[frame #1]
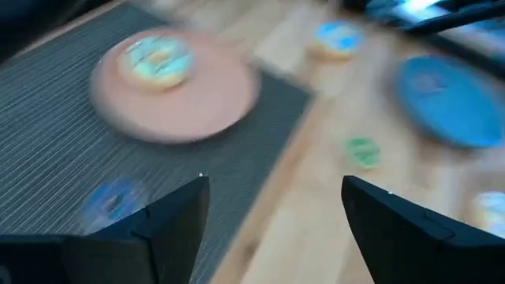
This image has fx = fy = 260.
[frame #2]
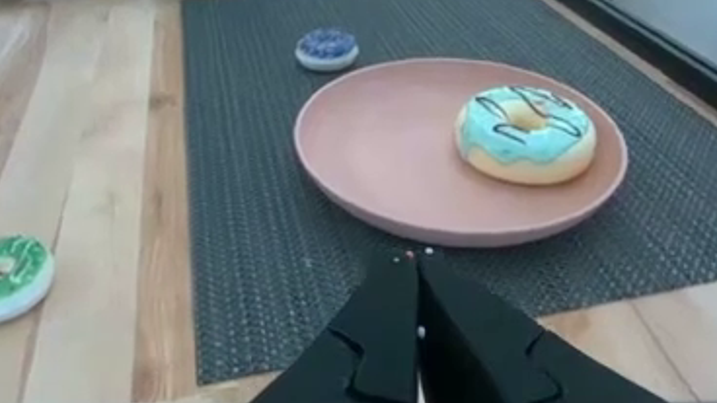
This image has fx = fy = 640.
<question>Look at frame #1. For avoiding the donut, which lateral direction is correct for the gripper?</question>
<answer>right</answer>
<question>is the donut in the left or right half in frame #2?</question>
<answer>right</answer>
